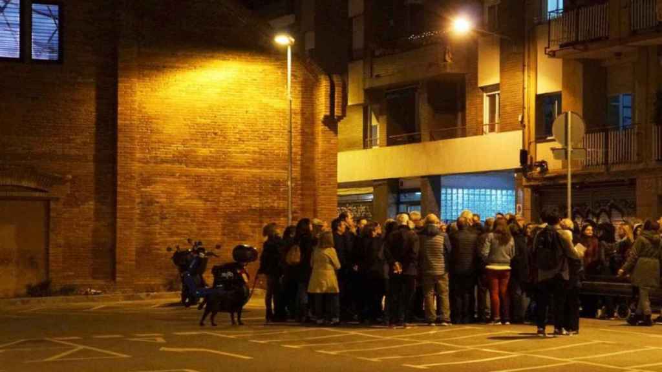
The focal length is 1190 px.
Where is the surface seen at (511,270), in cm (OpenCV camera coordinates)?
(310, 146, 2052)

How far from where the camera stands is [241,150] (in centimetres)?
3200

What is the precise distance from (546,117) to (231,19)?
9.96 m

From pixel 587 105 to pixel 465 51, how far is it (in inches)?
260

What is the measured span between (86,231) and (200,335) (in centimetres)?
1228

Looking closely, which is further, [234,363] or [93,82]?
[93,82]

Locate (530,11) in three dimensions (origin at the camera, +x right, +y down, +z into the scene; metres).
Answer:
(5.98, -5.22, 35.78)

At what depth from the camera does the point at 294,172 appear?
32844mm

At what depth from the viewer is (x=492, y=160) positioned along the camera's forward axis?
37.7 meters

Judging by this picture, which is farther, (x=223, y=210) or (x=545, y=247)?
(x=223, y=210)

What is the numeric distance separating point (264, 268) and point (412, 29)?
23.4 meters

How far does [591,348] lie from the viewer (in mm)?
16469

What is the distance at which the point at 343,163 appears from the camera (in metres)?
45.9

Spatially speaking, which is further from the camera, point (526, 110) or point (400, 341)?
point (526, 110)

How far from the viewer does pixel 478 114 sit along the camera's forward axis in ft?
127

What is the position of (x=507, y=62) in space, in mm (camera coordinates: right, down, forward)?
(5407, -3780, 36625)

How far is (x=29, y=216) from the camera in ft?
96.7

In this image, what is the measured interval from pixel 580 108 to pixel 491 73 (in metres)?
4.76

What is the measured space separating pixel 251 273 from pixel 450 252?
41.1 ft

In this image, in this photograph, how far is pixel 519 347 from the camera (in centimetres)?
1662

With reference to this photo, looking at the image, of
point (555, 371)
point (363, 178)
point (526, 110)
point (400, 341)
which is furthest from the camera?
point (363, 178)

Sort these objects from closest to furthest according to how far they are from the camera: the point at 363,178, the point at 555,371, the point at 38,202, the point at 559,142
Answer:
the point at 555,371, the point at 559,142, the point at 38,202, the point at 363,178

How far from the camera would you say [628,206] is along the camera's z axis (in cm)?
3222
